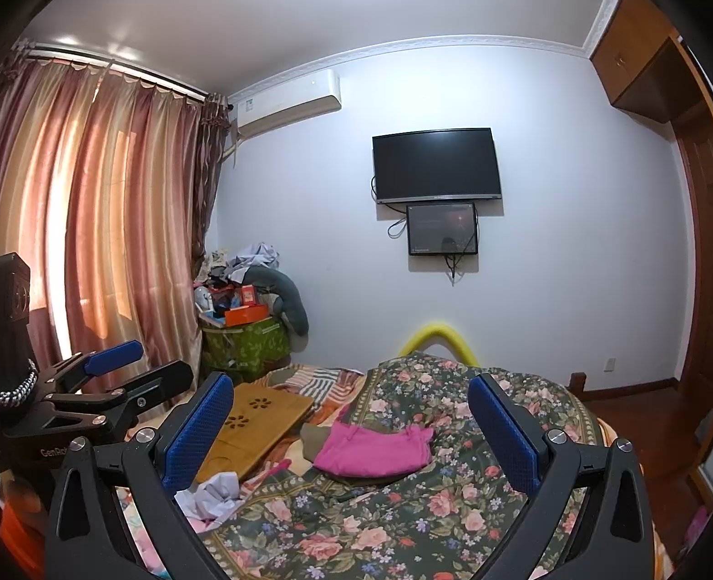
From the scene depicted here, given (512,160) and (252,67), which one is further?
(252,67)

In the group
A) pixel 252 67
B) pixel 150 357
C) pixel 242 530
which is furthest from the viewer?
pixel 252 67

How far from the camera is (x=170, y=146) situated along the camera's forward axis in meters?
1.532

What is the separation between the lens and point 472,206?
141.2 centimetres

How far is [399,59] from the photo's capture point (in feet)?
4.790

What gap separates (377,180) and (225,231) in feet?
4.334

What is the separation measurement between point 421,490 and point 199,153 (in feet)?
7.918

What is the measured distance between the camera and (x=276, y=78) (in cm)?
171.4

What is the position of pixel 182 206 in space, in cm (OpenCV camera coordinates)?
(-123.6, -61.0, 166.7)

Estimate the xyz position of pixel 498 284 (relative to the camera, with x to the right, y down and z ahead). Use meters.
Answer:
(0.822, -0.035, 1.484)

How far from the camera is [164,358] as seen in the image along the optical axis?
55.19 inches

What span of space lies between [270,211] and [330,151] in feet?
2.016

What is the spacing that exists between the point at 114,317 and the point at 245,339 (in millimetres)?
838

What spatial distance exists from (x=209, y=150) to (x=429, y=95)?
66.65 inches

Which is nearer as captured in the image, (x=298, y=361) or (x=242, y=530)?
(x=242, y=530)

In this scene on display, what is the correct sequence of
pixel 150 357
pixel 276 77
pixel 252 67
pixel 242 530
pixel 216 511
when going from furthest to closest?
pixel 276 77, pixel 252 67, pixel 150 357, pixel 216 511, pixel 242 530

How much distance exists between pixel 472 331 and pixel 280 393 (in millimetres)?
1154

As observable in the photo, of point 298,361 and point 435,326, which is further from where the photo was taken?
point 298,361

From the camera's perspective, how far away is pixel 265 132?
1899 mm

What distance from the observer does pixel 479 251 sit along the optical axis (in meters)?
1.499

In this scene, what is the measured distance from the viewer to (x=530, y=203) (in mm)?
1356

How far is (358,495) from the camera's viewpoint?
0.474 metres

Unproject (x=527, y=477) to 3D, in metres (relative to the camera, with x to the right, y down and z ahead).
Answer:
(0.057, 0.061, 0.064)
